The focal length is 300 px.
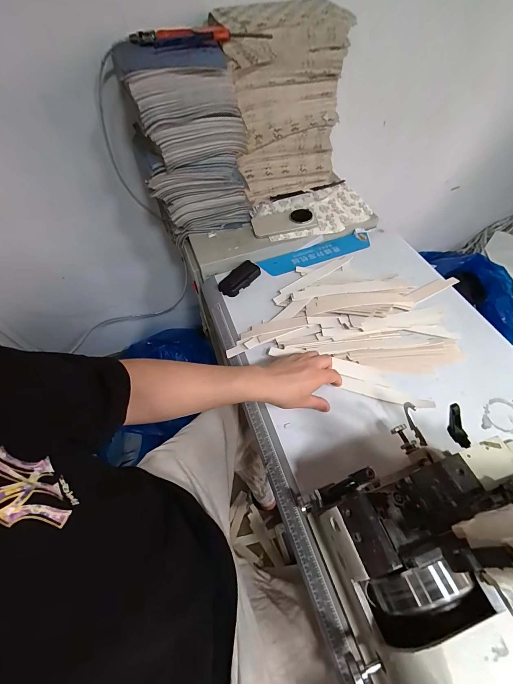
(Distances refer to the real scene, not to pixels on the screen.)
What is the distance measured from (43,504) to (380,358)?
53.4 centimetres

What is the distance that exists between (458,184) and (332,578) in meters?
1.520

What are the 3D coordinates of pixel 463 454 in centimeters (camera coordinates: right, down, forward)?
(23.9, 13.0, 35.0)

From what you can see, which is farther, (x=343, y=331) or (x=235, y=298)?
(x=235, y=298)

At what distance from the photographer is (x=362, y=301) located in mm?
630

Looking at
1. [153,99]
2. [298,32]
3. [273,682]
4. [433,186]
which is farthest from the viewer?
[433,186]

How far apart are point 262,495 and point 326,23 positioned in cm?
114.0

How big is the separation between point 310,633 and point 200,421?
0.391 m

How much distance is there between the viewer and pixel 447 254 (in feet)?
5.017

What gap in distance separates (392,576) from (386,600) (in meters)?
0.027

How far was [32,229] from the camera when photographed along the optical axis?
2.690 ft

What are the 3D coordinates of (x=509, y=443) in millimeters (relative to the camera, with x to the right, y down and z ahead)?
(297, 119, 354)

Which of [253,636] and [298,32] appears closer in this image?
[253,636]

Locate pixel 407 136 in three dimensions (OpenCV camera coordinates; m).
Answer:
(0.523, -0.713, 1.050)

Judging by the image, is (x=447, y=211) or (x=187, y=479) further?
(x=447, y=211)

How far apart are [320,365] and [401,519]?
0.783 feet

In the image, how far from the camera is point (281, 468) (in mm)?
489

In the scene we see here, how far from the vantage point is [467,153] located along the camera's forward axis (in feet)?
3.853

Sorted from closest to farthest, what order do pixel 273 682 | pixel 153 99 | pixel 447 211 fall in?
pixel 273 682
pixel 153 99
pixel 447 211

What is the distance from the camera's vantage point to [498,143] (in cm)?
116.5

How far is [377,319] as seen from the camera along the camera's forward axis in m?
0.609

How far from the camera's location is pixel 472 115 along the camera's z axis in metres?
1.055

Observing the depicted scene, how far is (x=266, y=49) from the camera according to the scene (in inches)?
22.07
